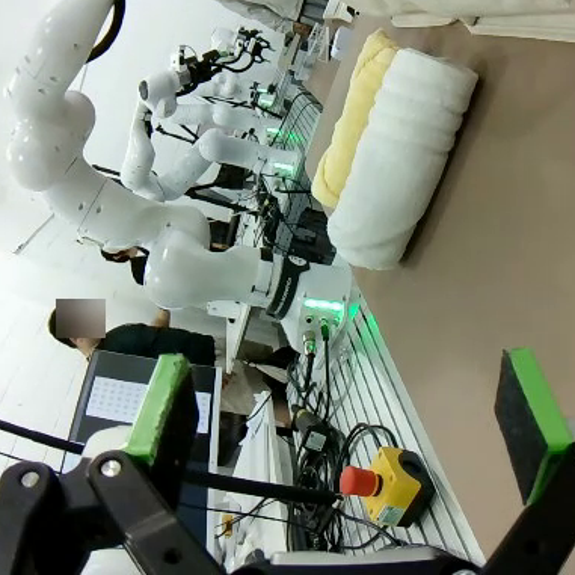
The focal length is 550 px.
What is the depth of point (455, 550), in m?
0.527
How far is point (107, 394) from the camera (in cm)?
123.5
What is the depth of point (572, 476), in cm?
9.4
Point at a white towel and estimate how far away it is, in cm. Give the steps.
Pixel: (423, 98)
Edge pixels: (359, 266), (438, 59)
Size in pixels = sqrt((438 - 359)**2 + (266 - 59)**2) = 222 px
Physical size ~ 20.7 cm
Depth = focal length * physical size / size in pixels = 550 * 20.7 / 222 = 51.3 cm
